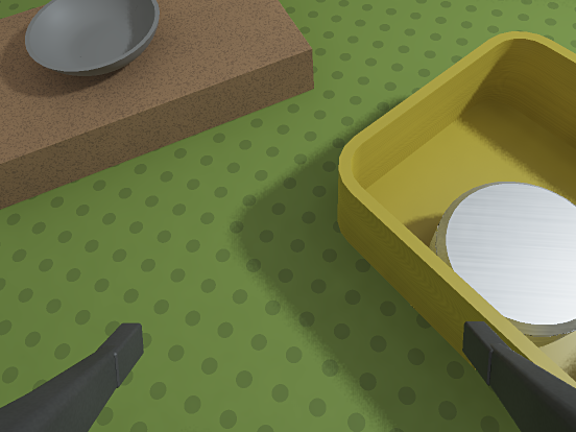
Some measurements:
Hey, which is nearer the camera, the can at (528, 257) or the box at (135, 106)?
The can
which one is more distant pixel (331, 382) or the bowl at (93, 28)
The bowl at (93, 28)
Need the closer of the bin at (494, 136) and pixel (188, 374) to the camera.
Pixel (188, 374)
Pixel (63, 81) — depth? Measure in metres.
0.305 metres
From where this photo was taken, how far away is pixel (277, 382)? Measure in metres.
0.236 metres
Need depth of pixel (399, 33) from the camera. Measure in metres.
0.356 metres
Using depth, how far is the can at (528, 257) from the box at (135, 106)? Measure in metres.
0.244 metres
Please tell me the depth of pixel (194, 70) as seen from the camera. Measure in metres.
0.300 metres
